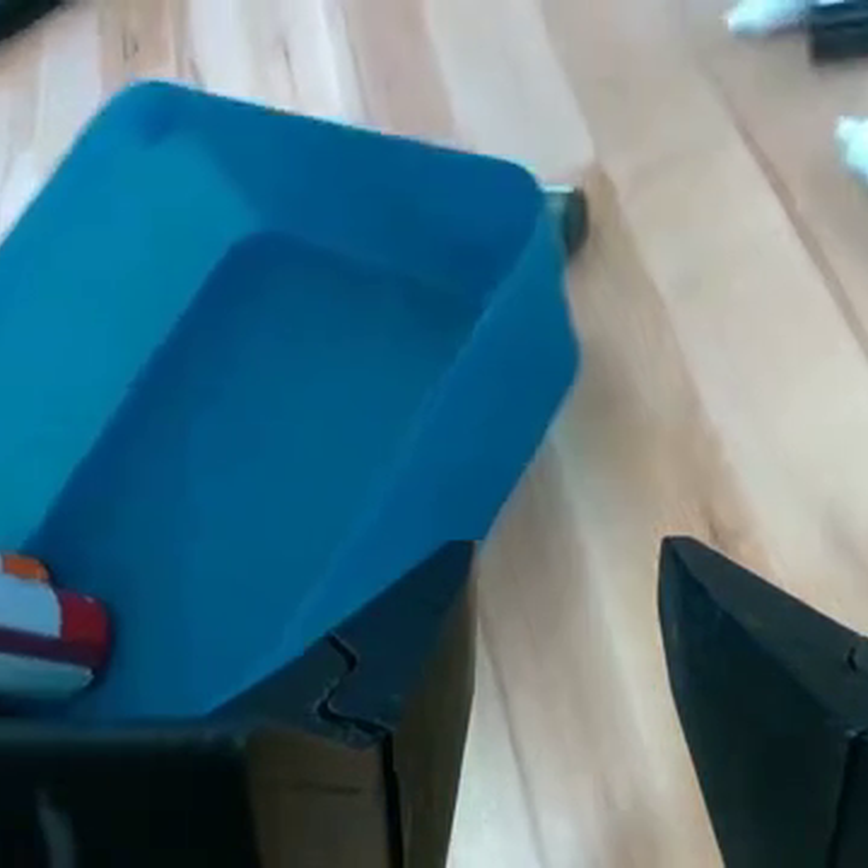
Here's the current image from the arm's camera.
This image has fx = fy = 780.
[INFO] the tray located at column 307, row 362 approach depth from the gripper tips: 173 mm
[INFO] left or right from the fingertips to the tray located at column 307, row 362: Left
